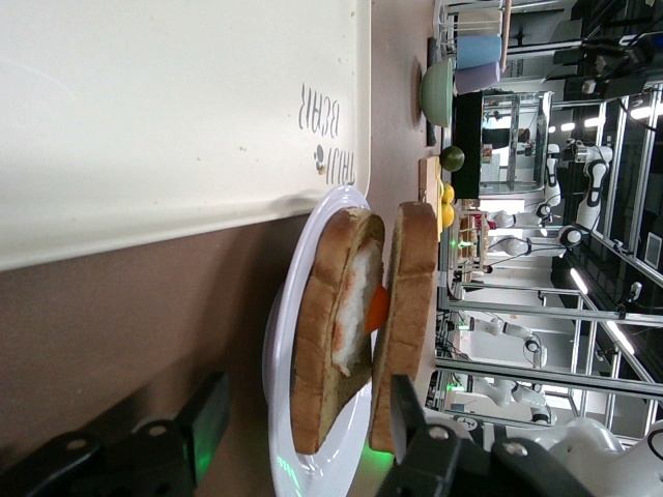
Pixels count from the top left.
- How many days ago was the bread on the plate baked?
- I can't tell from the photo when the bread was baked.
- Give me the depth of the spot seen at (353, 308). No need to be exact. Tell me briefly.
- About 241 mm from the camera.
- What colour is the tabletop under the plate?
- The tabletop is brown.
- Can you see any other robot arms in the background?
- Yes, there are several white robot arms in the background.
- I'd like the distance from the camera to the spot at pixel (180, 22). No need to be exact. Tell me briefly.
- I'd estimate 153 mm.
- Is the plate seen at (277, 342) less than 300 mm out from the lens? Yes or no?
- yes
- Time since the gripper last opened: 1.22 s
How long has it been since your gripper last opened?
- It has been 1.22 s since my gripper last opened.
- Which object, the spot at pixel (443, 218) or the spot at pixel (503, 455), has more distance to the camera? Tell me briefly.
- It would be the spot at pixel (443, 218).
